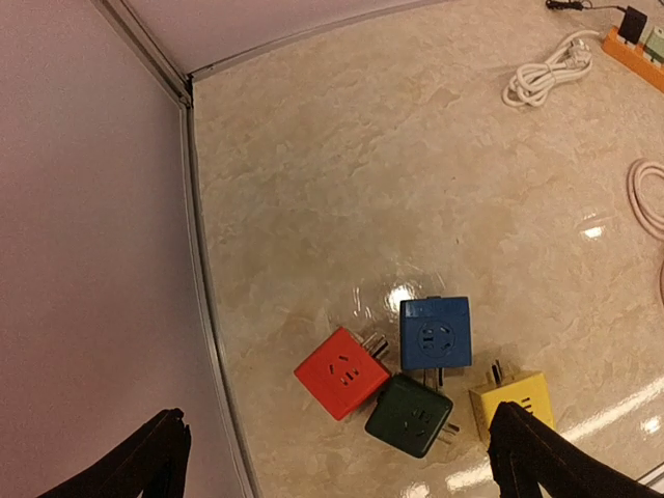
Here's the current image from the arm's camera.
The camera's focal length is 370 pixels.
How far is it from the surface at x=590, y=158 over to the red cube seen at x=342, y=374, in centimeters? Roughly is fine. Answer: Approximately 38 cm.
How far into the scene is the surface at x=80, y=99, counting from the camera, in centimeters? Roughly is fine. Answer: 29 cm from the camera.
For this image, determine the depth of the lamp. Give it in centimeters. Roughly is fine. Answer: I can't see the lamp here.
